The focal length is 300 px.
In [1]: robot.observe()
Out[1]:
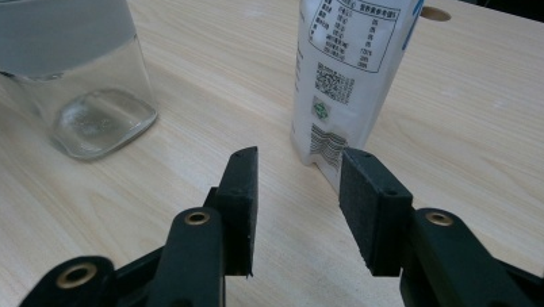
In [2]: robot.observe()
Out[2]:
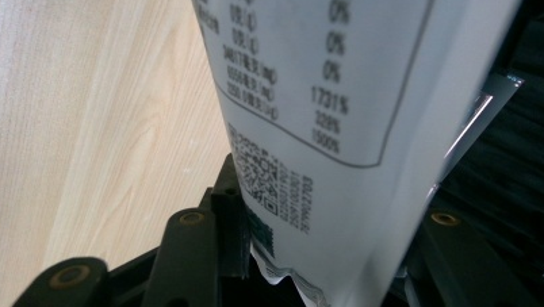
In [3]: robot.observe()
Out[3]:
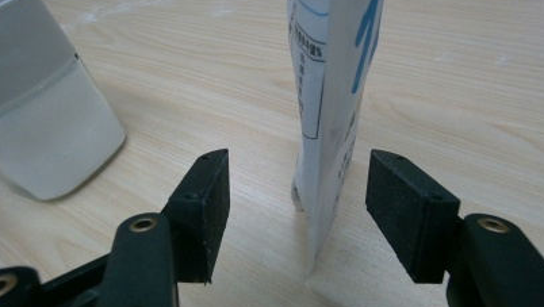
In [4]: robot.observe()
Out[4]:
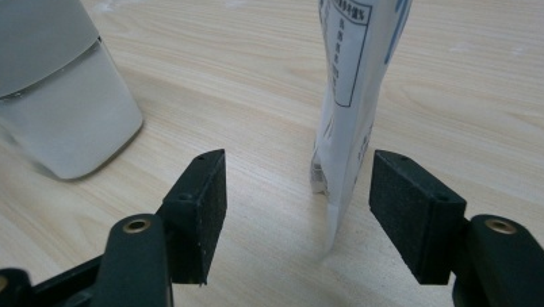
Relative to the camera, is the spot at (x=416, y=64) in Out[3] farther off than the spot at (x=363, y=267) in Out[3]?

Yes

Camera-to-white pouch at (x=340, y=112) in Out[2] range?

5 centimeters

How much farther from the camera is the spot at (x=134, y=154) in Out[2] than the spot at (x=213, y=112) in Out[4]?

5 centimeters

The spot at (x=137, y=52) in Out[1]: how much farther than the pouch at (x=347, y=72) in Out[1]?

6 centimeters

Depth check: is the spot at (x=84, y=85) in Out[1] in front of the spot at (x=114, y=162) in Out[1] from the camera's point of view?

Yes

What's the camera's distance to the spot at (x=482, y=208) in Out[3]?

15 centimeters

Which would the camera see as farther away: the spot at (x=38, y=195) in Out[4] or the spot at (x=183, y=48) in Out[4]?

The spot at (x=183, y=48) in Out[4]

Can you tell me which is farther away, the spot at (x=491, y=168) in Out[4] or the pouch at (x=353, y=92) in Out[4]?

The spot at (x=491, y=168) in Out[4]

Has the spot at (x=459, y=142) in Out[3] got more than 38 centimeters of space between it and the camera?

No

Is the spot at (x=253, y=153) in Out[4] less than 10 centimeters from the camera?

No

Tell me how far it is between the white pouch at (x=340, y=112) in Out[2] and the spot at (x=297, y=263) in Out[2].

5 centimeters

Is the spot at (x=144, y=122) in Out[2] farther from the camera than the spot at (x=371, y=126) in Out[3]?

Yes

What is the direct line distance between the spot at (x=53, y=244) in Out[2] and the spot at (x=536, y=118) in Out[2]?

194 centimeters

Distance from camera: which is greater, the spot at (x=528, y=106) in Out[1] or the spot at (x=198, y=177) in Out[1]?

The spot at (x=528, y=106) in Out[1]

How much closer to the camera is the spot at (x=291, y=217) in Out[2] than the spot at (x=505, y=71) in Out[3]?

15 centimeters

